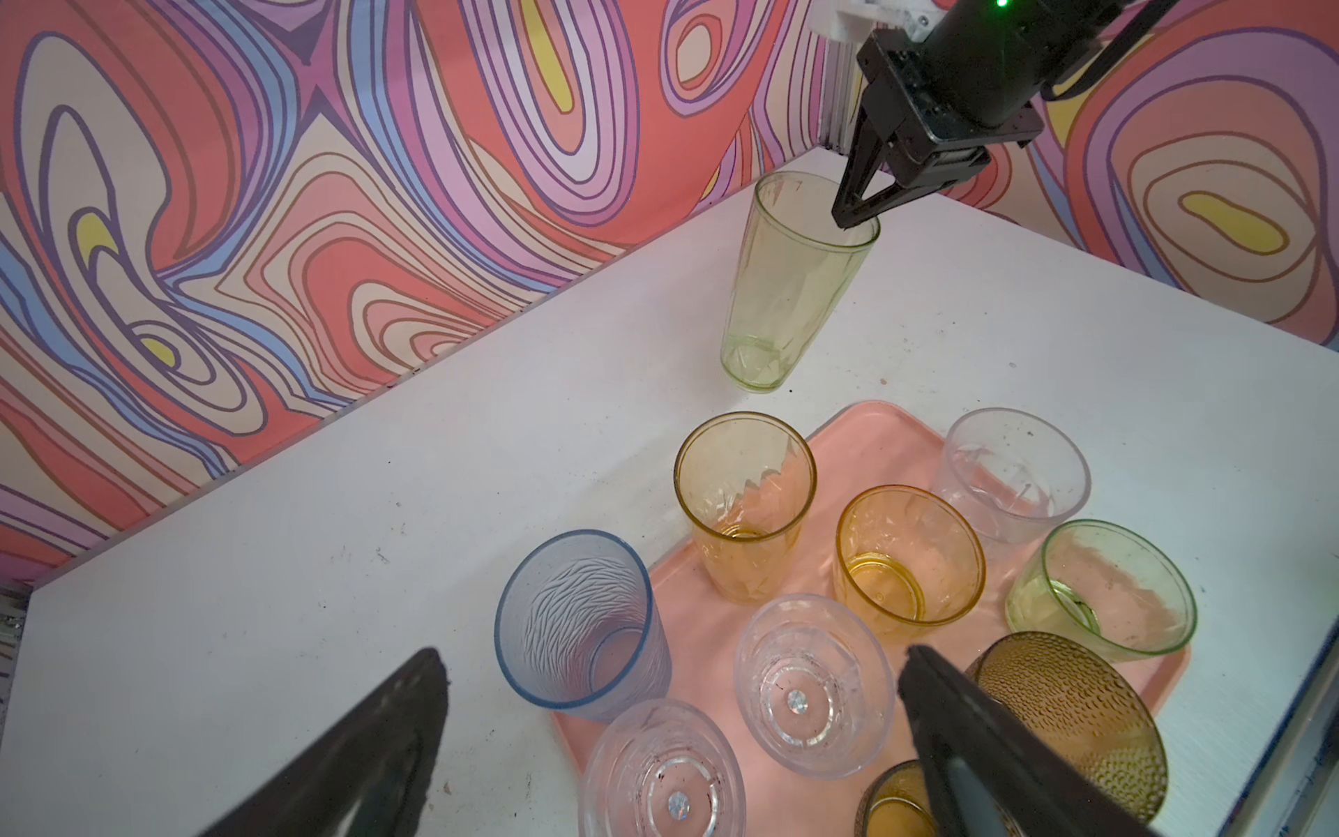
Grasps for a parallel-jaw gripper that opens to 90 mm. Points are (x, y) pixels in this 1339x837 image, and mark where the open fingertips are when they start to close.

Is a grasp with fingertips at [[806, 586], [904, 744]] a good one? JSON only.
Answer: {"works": false, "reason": "blocked"}

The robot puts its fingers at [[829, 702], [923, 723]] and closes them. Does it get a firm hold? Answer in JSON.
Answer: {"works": true}

